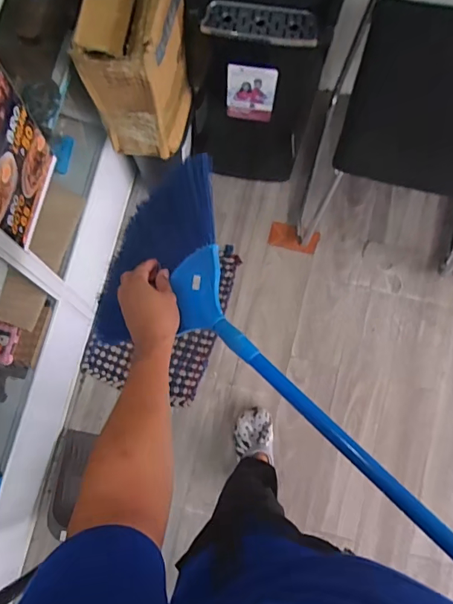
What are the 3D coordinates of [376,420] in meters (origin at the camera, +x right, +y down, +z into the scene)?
(0.449, 0.363, 1.348)

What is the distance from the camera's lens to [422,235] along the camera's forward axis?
146.3 cm

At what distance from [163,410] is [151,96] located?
708mm

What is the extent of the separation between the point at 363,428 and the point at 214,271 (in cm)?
92.7

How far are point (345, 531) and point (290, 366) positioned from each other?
501 millimetres

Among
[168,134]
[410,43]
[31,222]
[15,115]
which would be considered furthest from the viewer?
[410,43]

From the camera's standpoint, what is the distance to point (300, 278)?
143.9 cm

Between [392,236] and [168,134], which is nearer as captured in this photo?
[168,134]

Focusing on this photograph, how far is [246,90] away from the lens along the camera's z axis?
1.118 metres

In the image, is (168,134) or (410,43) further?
(410,43)

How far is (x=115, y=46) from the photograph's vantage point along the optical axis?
86.6cm

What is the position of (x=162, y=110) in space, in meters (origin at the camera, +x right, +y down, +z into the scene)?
(-0.141, -0.407, 1.020)

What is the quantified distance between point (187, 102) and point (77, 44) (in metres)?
0.339

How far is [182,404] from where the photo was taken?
1.332 m

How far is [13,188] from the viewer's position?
0.796 m

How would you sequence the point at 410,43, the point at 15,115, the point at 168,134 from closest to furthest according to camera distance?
1. the point at 15,115
2. the point at 168,134
3. the point at 410,43

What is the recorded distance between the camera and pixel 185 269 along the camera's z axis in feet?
2.207

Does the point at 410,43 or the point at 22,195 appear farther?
the point at 410,43

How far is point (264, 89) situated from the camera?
1.101m

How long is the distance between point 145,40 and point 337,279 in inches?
33.83

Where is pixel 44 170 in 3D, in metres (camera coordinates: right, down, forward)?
(-0.360, -0.254, 0.893)

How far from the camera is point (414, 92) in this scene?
145.4cm

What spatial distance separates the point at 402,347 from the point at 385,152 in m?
0.643
